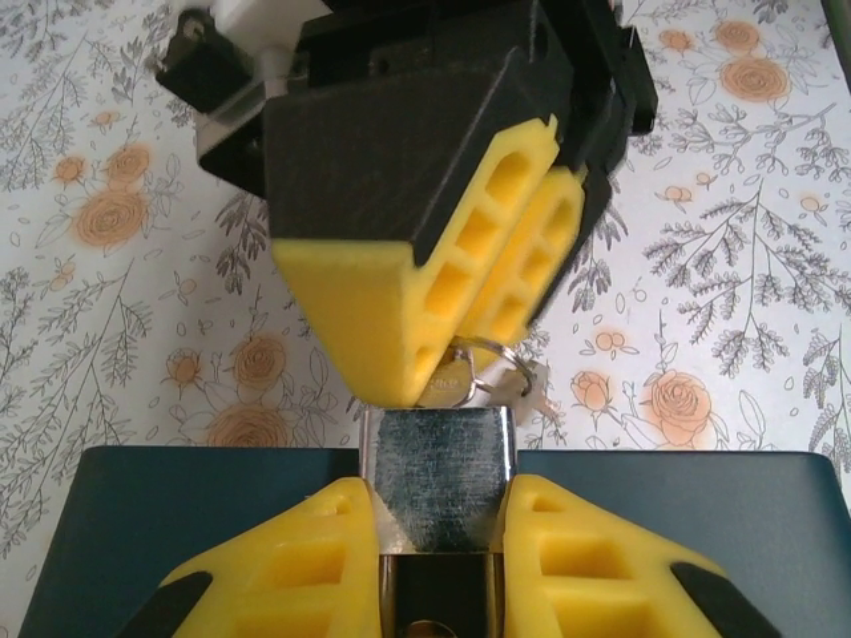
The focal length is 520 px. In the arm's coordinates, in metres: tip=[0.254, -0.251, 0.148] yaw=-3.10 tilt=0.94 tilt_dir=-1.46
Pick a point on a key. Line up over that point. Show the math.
Key: at (450, 388)
Going straight down, the gripper lands at: (439, 509)
Offset right in the image ≈ 0.002 m
Offset up in the image ≈ 0.023 m
Image right, in the arm's axes = (cos(yaw), sin(yaw)) = (cos(-3.10), sin(-3.10)) = (-0.999, -0.042)
Image up, in the arm's axes = (-sin(yaw), cos(yaw)) = (0.042, -0.999)
Move = offset right × image right + offset up × image up = 0.002 × (-0.999, -0.042) + 0.023 × (0.042, -0.999) = (-0.001, -0.023) m
Target = tip + move = (0.254, -0.251) + (-0.001, -0.023) = (0.253, -0.274) m
Distance to move = √((-0.001)² + (-0.023)²) = 0.023 m
Lined up before the move (within 0.02 m)? 0.023 ≥ 0.02, so no
